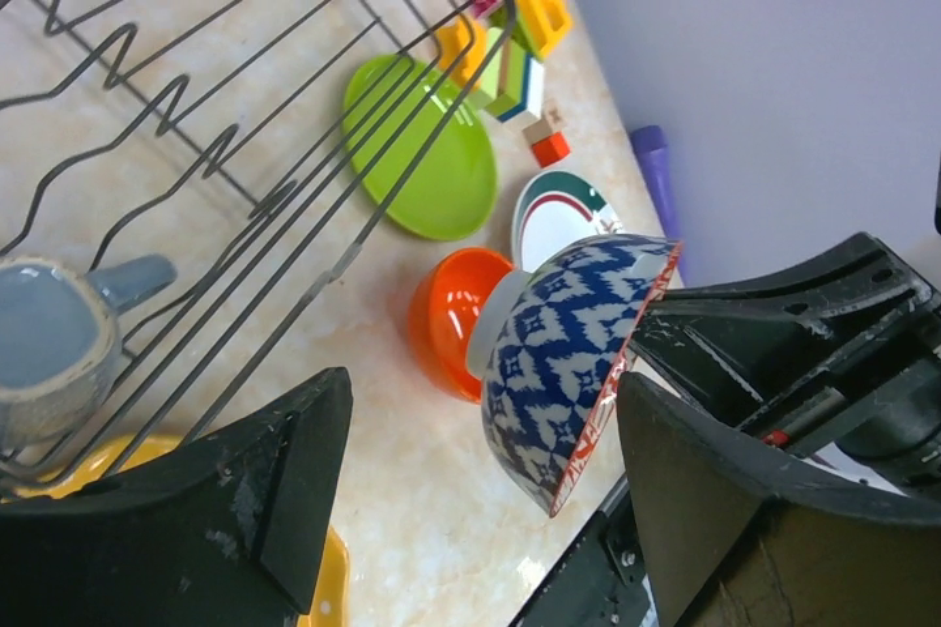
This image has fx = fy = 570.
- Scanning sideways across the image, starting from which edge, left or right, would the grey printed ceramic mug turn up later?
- Right.
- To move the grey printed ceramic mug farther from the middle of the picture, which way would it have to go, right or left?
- Left.
